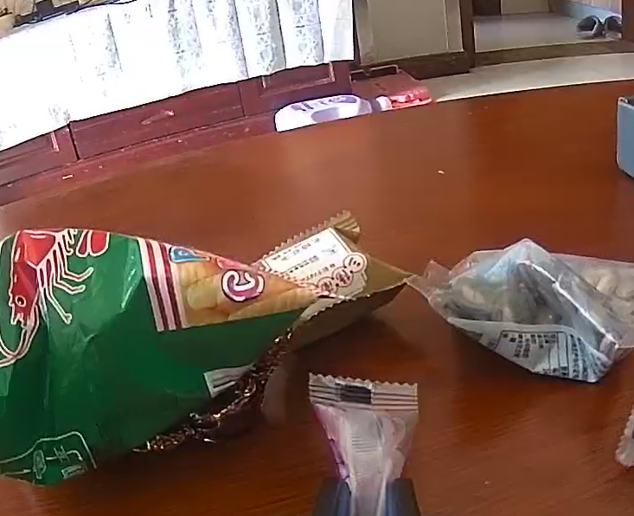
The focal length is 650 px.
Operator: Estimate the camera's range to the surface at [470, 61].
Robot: About 2.282m from the camera.
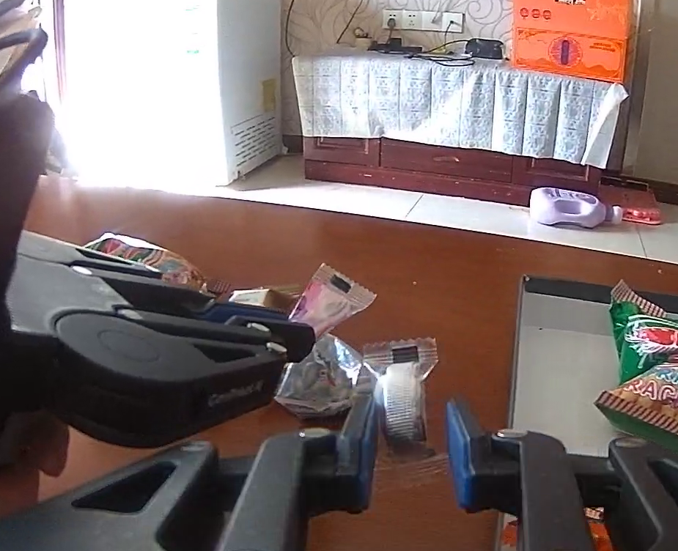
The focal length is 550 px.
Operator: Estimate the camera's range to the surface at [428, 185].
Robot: About 2.010m from the camera.
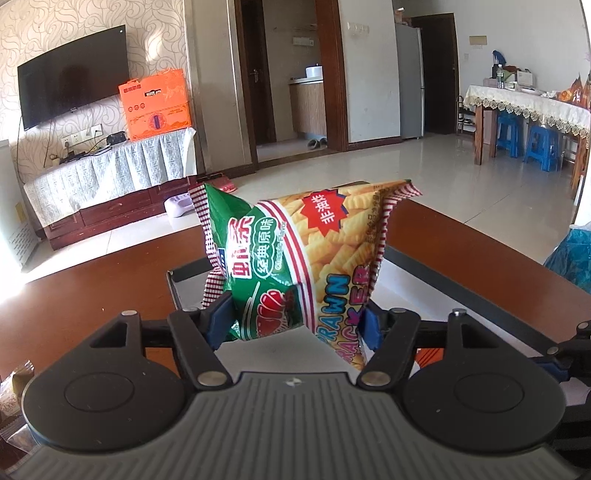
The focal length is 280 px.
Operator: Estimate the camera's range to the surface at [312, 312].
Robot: About 0.113m from the camera.
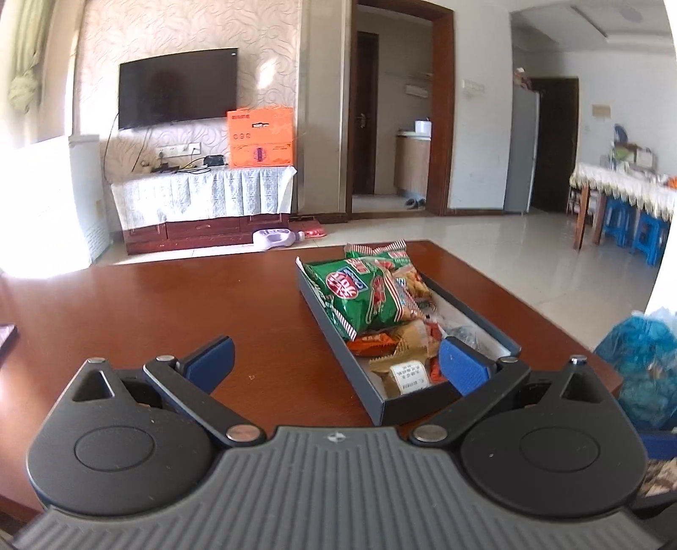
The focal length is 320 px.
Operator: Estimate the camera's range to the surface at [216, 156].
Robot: About 2.082m from the camera.
